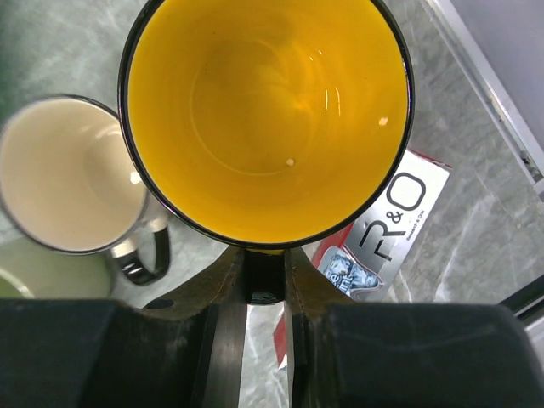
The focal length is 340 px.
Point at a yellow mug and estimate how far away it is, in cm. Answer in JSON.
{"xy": [263, 119], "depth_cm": 15.0}
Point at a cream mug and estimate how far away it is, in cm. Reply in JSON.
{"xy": [68, 174], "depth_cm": 23.1}
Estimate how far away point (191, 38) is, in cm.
11.2
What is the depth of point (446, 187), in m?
0.270
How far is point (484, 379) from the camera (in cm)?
2.9
